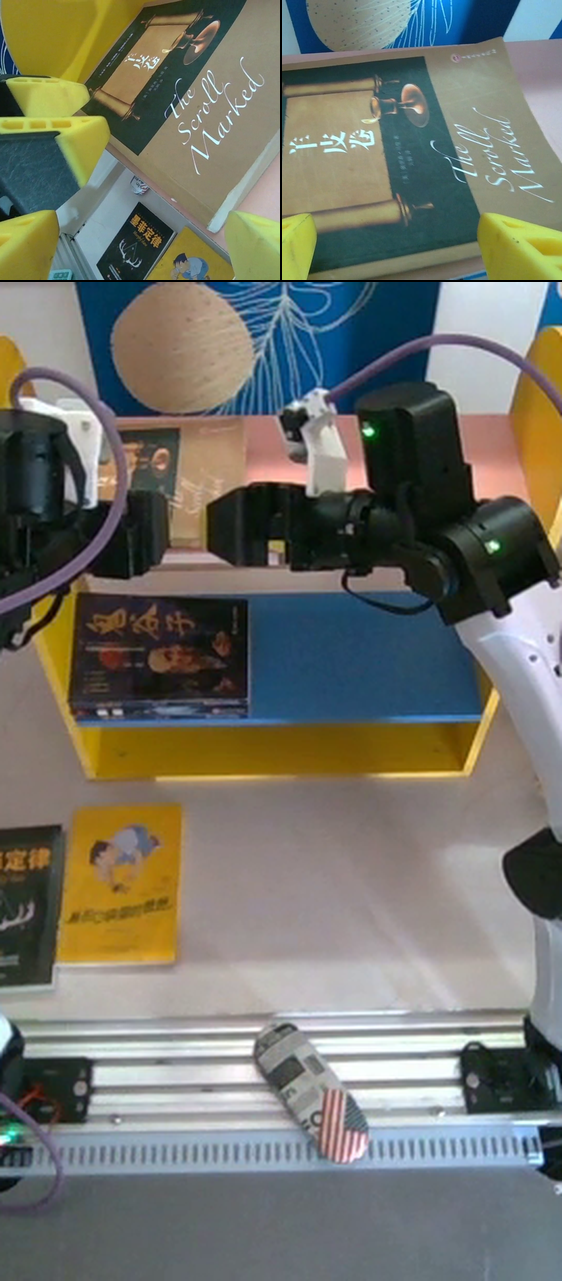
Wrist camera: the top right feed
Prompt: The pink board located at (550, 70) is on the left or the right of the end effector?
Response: For the pink board located at (550, 70), it's right.

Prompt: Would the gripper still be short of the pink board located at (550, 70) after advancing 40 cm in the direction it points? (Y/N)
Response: N

